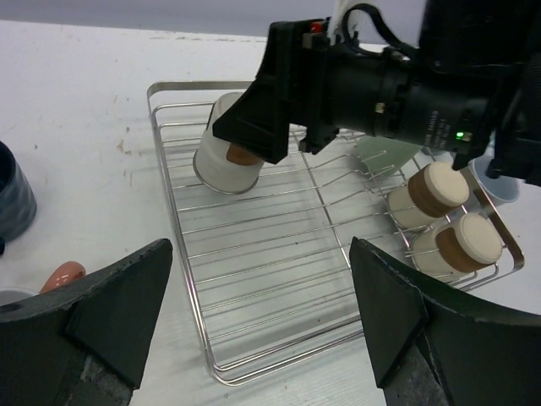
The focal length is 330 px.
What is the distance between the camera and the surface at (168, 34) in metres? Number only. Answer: 0.550
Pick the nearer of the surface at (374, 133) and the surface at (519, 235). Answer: surface at (374, 133)
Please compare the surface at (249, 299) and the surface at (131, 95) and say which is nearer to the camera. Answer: surface at (249, 299)
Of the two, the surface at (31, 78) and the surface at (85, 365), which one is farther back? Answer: surface at (31, 78)
